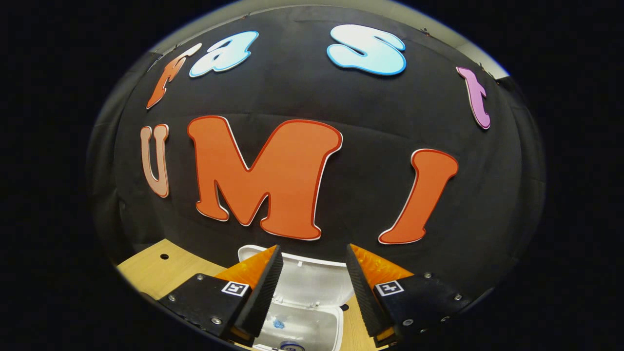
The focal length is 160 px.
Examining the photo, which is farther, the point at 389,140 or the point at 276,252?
the point at 389,140

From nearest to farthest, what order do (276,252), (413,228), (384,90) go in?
(276,252) < (384,90) < (413,228)

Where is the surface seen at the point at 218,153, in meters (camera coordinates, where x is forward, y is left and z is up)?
(0.280, 0.197, 0.061)

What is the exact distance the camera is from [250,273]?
3.40 inches

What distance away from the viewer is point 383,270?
0.087 meters

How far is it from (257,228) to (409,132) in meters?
0.417

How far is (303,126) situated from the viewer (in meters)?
0.259

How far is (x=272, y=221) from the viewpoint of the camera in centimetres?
33.6

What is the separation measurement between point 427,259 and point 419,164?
0.425m

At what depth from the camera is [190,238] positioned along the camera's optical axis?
0.425m

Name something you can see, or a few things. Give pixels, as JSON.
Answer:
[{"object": "lid", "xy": [312, 279]}, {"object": "small blue-marked scrap", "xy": [279, 324]}, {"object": "pop can", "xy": [291, 347]}, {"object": "bin", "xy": [312, 327]}]

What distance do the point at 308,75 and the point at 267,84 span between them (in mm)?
79

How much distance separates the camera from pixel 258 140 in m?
0.273

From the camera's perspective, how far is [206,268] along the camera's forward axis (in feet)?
1.523

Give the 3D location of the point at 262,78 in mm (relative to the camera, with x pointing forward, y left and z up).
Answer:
(231, 98, 221)

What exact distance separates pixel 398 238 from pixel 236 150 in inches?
17.69

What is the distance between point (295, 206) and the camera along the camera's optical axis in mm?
318

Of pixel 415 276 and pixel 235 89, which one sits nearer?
pixel 415 276
